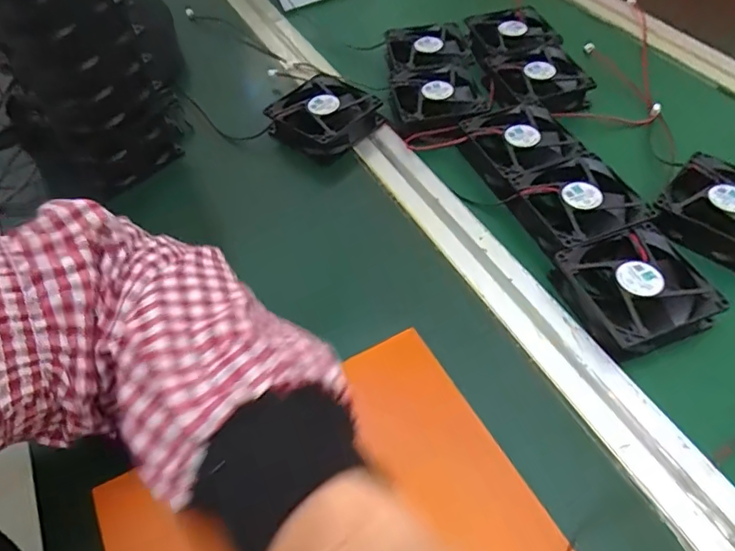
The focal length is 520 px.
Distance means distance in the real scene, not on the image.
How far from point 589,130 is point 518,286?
19.5 cm

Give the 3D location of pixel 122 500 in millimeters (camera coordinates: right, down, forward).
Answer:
(-126, 116, 268)

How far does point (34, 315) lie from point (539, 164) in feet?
1.19

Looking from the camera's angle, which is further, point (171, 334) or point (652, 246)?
point (652, 246)

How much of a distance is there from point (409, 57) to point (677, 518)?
43.9 centimetres

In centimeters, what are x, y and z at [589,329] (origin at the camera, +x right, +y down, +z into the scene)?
(14.7, 3.6, 34.6)

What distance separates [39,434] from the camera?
0.25 m

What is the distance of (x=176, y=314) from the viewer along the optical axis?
0.23 metres

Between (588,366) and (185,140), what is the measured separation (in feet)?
1.29

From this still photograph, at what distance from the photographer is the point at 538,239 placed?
0.39m

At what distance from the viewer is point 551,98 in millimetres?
476

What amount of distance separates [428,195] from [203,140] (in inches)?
8.92

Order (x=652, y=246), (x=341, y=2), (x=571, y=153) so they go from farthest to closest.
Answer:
(x=341, y=2)
(x=571, y=153)
(x=652, y=246)

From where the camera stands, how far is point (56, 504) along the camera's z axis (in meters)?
0.32

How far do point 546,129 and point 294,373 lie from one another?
0.35m

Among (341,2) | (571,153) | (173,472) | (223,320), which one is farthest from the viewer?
(341,2)

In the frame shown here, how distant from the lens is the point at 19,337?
0.714 ft

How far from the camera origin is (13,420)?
22.0 centimetres

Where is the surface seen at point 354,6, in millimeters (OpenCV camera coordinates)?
(-17, -354, 687)

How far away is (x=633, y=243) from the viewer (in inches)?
14.42

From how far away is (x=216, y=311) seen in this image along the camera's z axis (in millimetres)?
246

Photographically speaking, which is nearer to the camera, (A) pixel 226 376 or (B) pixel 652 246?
(A) pixel 226 376
